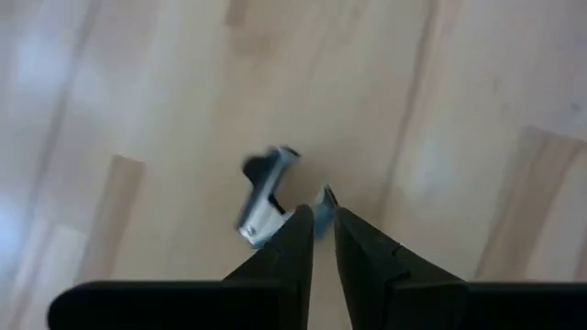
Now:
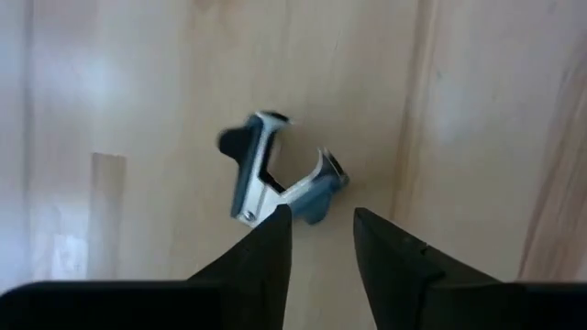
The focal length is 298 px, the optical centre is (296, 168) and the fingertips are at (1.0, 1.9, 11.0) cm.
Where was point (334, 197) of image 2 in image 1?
[329, 222]
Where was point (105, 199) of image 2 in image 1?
[117, 198]
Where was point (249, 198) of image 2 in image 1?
[255, 215]
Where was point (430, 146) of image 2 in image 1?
[407, 198]
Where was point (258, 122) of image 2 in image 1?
[276, 155]
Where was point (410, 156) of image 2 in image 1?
[389, 204]
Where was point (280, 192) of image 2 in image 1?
[282, 213]
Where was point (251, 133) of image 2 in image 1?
[270, 162]
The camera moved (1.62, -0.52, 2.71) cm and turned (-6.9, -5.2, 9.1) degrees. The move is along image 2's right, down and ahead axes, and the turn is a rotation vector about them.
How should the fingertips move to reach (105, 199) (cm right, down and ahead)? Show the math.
Same point in image 1: (117, 198)
Lens distortion: small
With the camera's turn undone = (117, 198) rotated by (6.9, 5.2, -9.1) degrees = (157, 186)
Parallax in x = 157 - 105 = 52 px
Pixels from centre = 157 - 296 = -139 px
Depth = (focal length * move right - pixels from centre * move ahead) / parallax = (298 * 1.62 - (-139) * 2.71) / 52 = (482.76 - (-376.69)) / 52 = 859.45 / 52 = 16.5 cm
Right of the camera = (x - centre x) * depth / focal length = (105 - 296) * 16.5 / 298 = -10.6 cm
Down from the camera = (y - centre y) * depth / focal length = (199 - 168) * 16.5 / 298 = 1.7 cm
From the fingertips = (right, down, depth) - fingertips = (-10.6, 1.7, 16.5) - (1.0, 1.9, 11.0) = (-11.6, -0.2, 5.5) cm
Is that point where the fingertips would close? no
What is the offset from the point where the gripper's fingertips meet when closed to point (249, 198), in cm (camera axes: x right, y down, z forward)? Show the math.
Same point in image 1: (255, 215)
Lens distortion: small
With the camera's turn undone = (255, 215) rotated by (6.9, 5.2, -9.1) degrees = (288, 182)
Parallax in x = 288 - 249 = 39 px
Pixels from centre = 288 - 296 = -8 px
Depth = (focal length * move right - pixels from centre * move ahead) / parallax = (298 * 1.62 - (-8) * 2.71) / 39 = (482.76 - (-21.68)) / 39 = 504.44 / 39 = 12.9 cm
Right of the camera = (x - centre x) * depth / focal length = (249 - 296) * 12.9 / 298 = -2.0 cm
Down from the camera = (y - centre y) * depth / focal length = (198 - 168) * 12.9 / 298 = 1.3 cm
From the fingertips = (right, down, depth) - fingertips = (-2.0, 1.3, 12.9) - (1.0, 1.9, 11.0) = (-3.0, -0.6, 1.9) cm
Is that point where the fingertips would close? no
